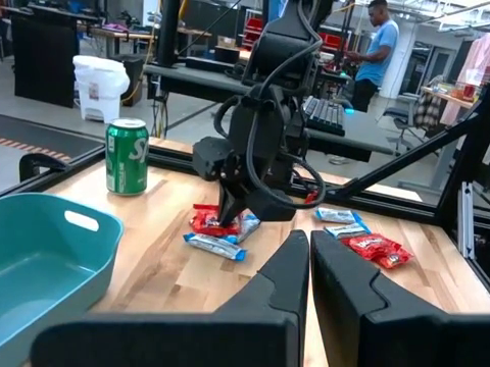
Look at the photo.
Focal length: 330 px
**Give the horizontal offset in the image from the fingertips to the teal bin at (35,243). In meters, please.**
Left by 0.30m

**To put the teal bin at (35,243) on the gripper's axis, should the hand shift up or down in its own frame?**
Down

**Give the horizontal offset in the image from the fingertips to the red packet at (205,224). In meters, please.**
Left by 0.12m

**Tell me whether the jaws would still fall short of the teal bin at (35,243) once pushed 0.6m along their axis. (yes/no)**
No

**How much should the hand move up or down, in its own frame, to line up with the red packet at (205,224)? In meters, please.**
Down by 0.17m

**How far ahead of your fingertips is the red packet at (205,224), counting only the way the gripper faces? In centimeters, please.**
36cm

